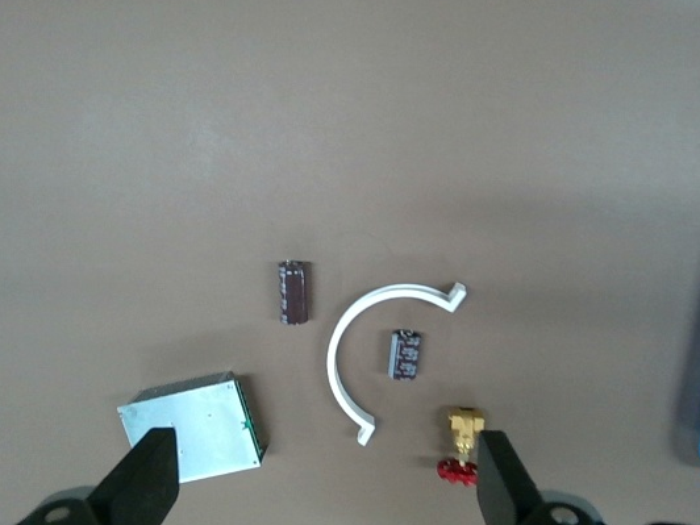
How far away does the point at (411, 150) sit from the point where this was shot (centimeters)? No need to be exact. Estimated at 51 centimeters.
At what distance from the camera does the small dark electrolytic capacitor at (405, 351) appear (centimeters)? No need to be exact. Somewhere near 52 centimeters.
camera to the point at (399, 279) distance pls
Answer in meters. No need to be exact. 0.53 meters or so.
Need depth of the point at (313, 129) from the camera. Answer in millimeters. Maybe 512 millimeters.
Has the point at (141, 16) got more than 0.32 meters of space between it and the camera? yes
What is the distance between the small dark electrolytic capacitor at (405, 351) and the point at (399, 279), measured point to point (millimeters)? The distance is about 75 millimeters.
